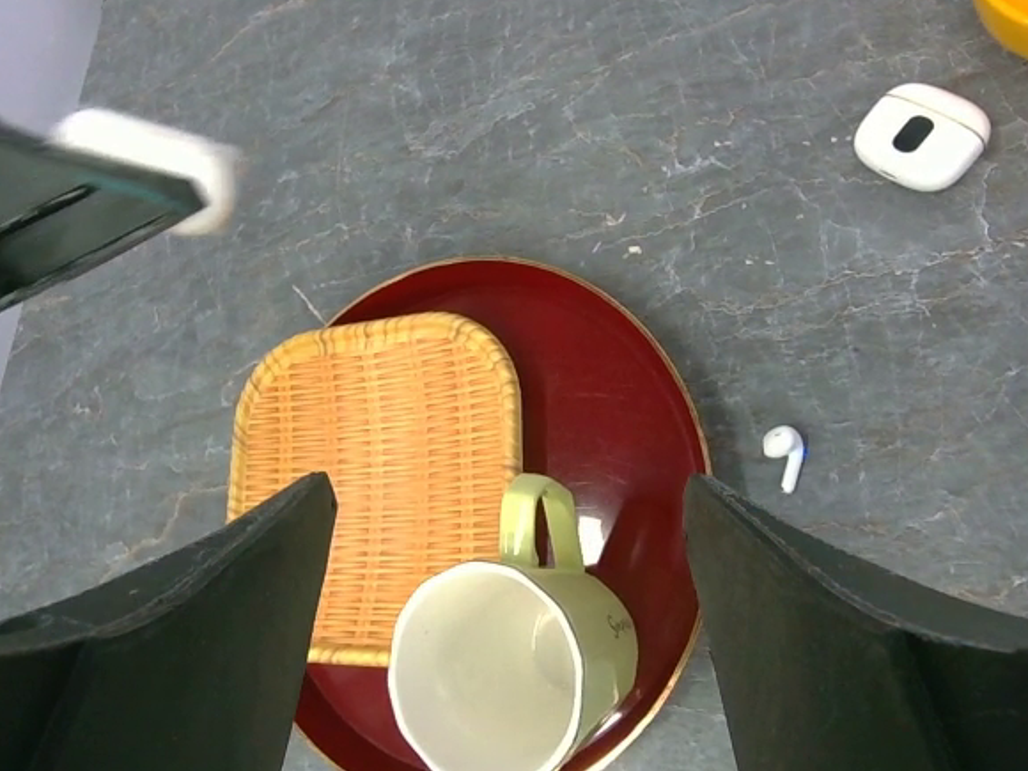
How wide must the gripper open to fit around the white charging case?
around 5.3 centimeters
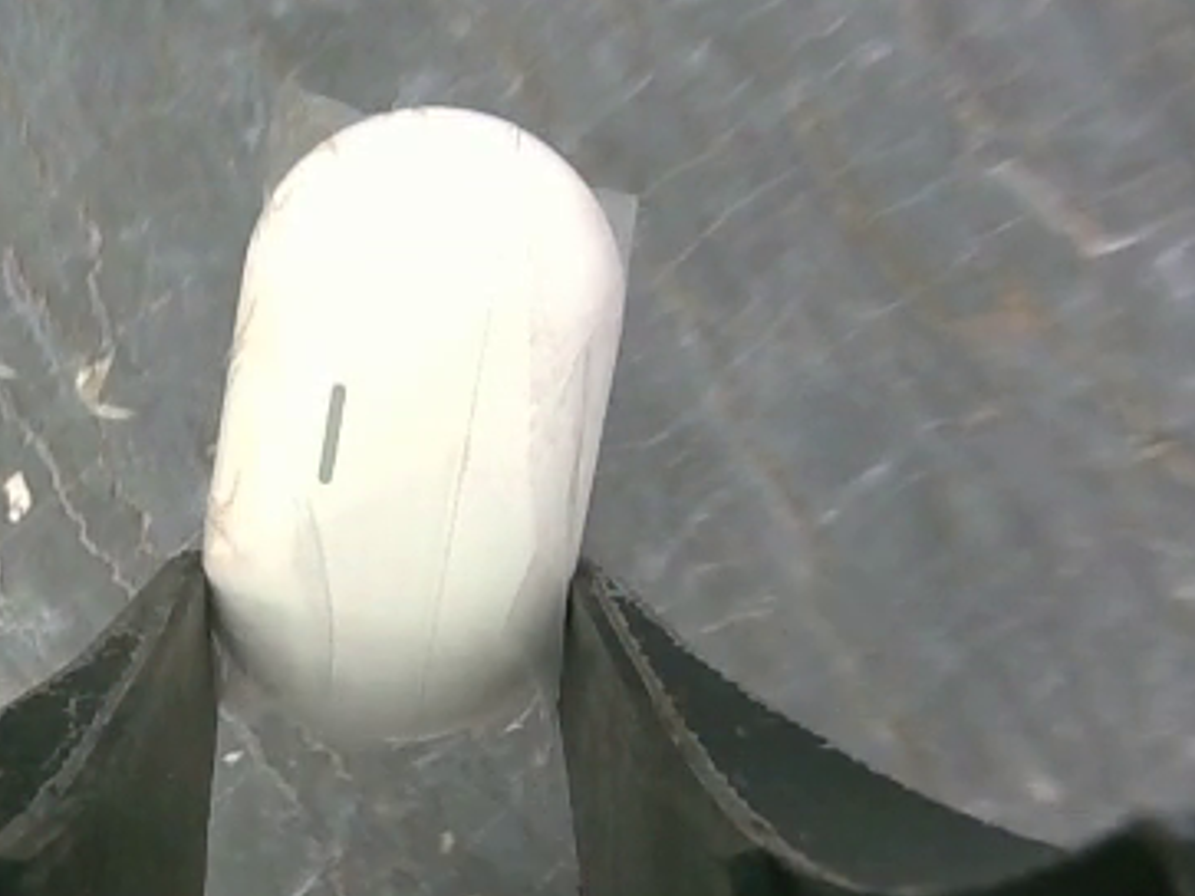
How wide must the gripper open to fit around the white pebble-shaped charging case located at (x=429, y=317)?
around 3.8 centimeters
